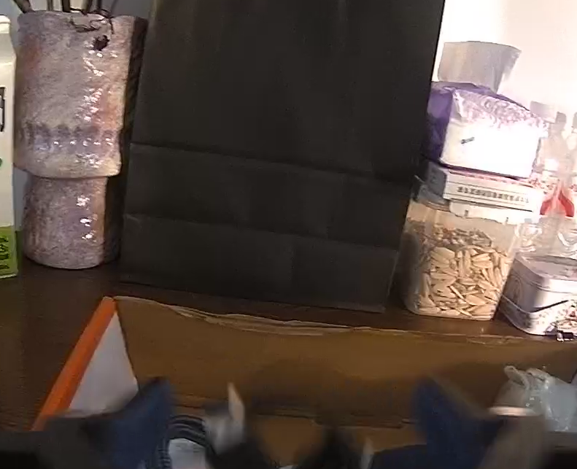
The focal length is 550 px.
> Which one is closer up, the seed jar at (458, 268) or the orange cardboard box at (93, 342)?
The orange cardboard box.
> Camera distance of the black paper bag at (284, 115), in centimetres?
Close to 46.3 centimetres.
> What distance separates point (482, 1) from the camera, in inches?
I'd say 21.1 inches.
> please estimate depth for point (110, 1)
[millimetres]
494 millimetres or so.
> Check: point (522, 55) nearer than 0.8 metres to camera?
yep
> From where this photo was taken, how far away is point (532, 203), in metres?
About 0.452 metres from the camera.
